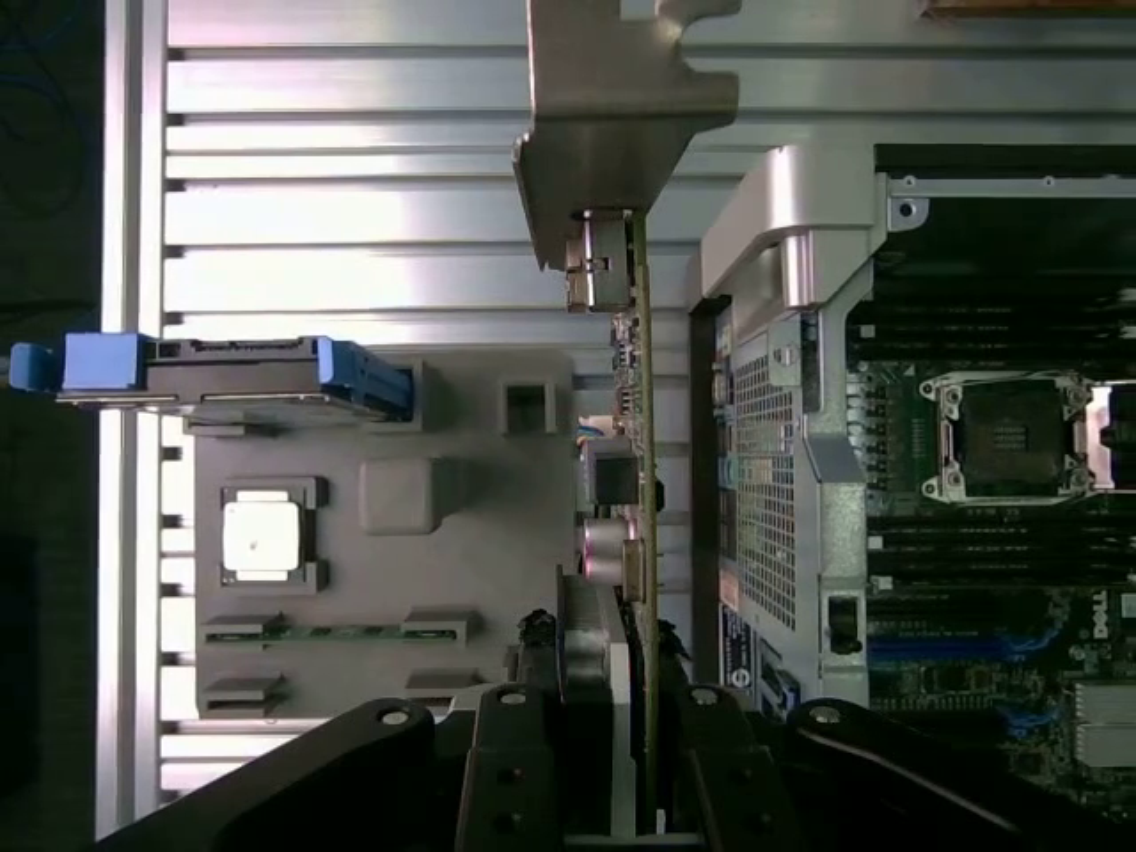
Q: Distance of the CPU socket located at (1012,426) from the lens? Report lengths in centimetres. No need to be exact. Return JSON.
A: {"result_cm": 39}
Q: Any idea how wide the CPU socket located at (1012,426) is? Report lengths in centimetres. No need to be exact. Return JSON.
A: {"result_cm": 8}
